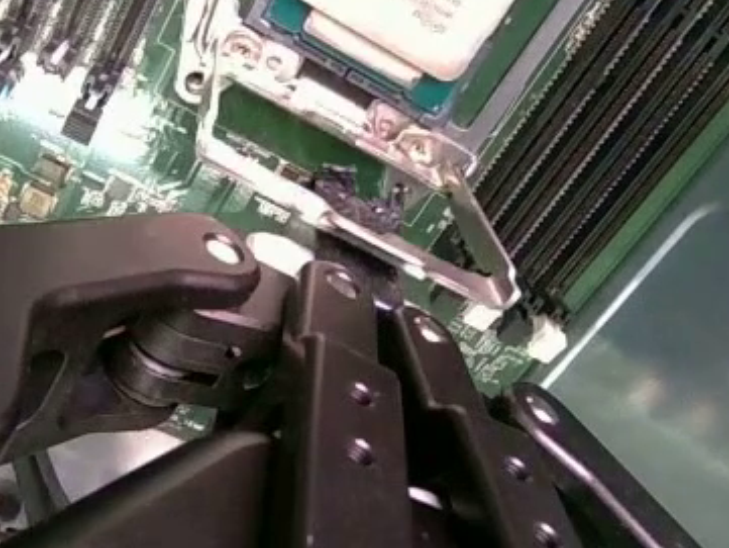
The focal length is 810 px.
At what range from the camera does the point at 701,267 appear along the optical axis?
0.653ft

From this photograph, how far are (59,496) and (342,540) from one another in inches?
5.35

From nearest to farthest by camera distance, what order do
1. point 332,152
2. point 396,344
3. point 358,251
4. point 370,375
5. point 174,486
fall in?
point 174,486 → point 370,375 → point 396,344 → point 358,251 → point 332,152

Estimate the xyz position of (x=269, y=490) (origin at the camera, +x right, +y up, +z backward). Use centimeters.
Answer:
(-1.0, -2.2, -8.0)

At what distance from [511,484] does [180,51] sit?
0.125m

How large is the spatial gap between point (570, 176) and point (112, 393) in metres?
0.135

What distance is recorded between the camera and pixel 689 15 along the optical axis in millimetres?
185

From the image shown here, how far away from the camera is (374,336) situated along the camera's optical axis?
0.376 feet

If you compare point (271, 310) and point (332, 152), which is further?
point (332, 152)

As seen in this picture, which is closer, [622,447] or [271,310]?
[271,310]

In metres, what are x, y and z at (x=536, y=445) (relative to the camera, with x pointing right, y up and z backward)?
(0.024, -0.024, -0.115)

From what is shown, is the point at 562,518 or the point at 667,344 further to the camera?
the point at 667,344

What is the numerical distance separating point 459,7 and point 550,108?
0.035 m

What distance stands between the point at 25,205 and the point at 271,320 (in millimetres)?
102

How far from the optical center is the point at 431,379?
0.371 feet

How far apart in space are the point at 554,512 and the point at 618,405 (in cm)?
11.7

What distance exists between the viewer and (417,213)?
204mm

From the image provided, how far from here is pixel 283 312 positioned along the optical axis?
0.119m

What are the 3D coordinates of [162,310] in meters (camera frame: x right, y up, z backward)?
(-0.026, -0.005, -0.103)

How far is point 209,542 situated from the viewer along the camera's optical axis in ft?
0.231

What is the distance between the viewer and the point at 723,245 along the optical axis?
0.196m

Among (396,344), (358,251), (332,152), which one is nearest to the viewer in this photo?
(396,344)

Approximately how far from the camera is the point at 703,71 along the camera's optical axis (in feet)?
0.645
